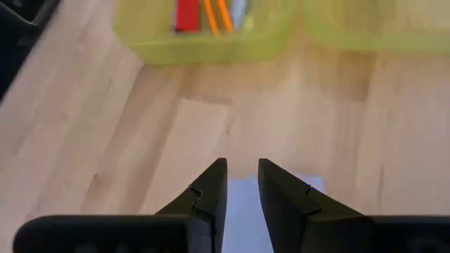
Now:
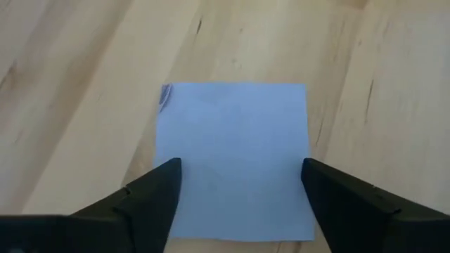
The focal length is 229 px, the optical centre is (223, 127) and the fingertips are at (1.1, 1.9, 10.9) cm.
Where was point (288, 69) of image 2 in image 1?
[304, 162]
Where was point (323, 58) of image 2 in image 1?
[334, 149]
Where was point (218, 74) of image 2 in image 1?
[247, 170]
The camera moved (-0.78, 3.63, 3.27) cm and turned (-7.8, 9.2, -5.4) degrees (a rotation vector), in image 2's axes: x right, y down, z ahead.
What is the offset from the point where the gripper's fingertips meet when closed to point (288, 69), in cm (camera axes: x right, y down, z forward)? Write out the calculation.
Same point in image 1: (304, 162)
Lens distortion: small
Corrected for the turn = (304, 162) rotated by (7.8, -9.2, 5.4) degrees = (262, 135)
Parallax in y = 135 − 69 = 66 px
Pixels from centre = 135 − 127 = 8 px
Depth = (focal length × move down − pixels from centre × move ahead) / parallax = (229 × 3.63 − 8 × 3.27) / 66 = (831.27 − 26.16) / 66 = 805.11 / 66 = 12.2 cm
Right of the camera = (x − centre x) × depth / focal length = (288 − 223) × 12.2 / 229 = 3.5 cm
Down from the camera = (y − centre y) × depth / focal length = (69 − 127) × 12.2 / 229 = -3.1 cm
From the fingertips = (right, down, depth) − fingertips = (3.5, -3.1, 12.2) − (1.1, 1.9, 10.9) = (2.4, -5.0, 1.3) cm
Between the fingers? no
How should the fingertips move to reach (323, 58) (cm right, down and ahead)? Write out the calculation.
Same point in image 1: (334, 149)
Lens distortion: small
Corrected for the turn = (334, 149) rotated by (7.8, -9.2, 5.4) degrees = (290, 125)
Parallax in y = 125 − 58 = 67 px
Pixels from centre = 125 − 127 = -2 px
Depth = (focal length × move down − pixels from centre × move ahead) / parallax = (229 × 3.63 − (-2) × 3.27) / 67 = (831.27 − (-6.54)) / 67 = 837.81 / 67 = 12.5 cm
Right of the camera = (x − centre x) × depth / focal length = (323 − 223) × 12.5 / 229 = 5.5 cm
Down from the camera = (y − centre y) × depth / focal length = (58 − 127) × 12.5 / 229 = -3.8 cm
From the fingertips = (right, down, depth) − fingertips = (5.5, -3.8, 12.5) − (1.1, 1.9, 10.9) = (4.4, -5.7, 1.6) cm
Between the fingers? no
